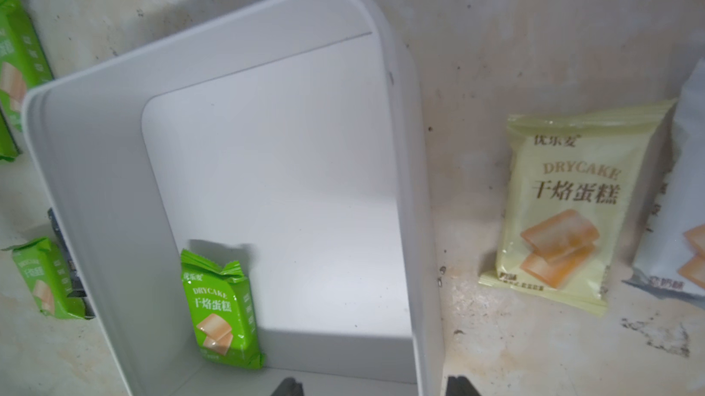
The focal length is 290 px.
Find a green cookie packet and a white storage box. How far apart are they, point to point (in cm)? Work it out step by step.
Green cookie packet: at (216, 286), depth: about 18.6 cm
White storage box: at (239, 141), depth: about 16.9 cm
Gap in the image plane: about 8.6 cm
Depth gap = 18.6 - 16.9 = 1.7 cm
Straight-line distance = sqrt(gap in the image plane^2 + depth gap^2) = sqrt(8.6^2 + 1.7^2) = 8.8 cm
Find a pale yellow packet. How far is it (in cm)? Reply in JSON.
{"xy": [578, 156], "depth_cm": 11.4}
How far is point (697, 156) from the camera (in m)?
0.103
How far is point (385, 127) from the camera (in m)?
0.144
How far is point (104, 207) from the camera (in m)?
0.165
